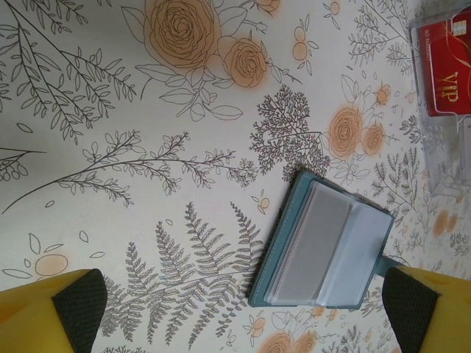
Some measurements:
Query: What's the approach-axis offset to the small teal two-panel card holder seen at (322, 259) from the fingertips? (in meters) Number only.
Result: 0.111
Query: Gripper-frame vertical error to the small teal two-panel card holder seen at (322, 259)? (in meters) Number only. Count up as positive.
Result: -0.090
